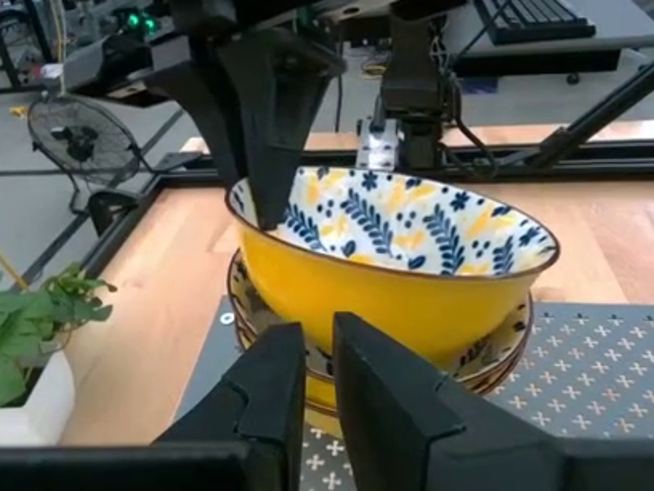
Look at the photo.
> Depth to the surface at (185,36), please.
Approximately 20.8 cm.
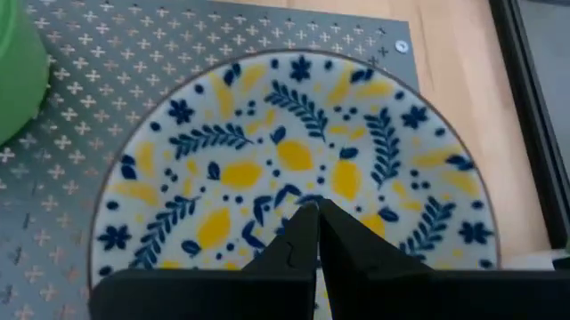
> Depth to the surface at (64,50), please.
Approximately 17.2 cm.
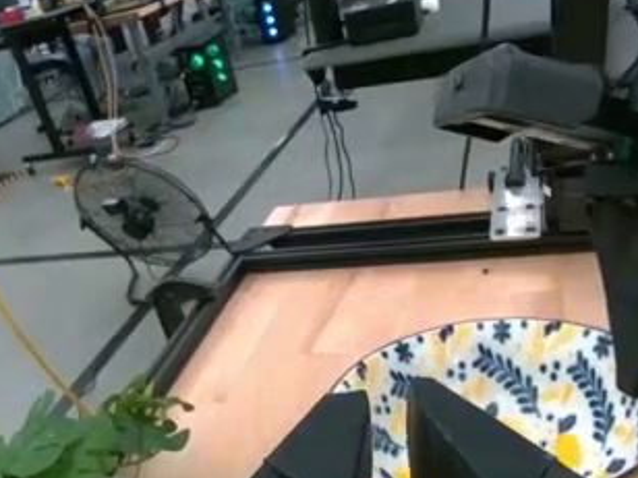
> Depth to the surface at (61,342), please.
Approximately 244.6 cm.
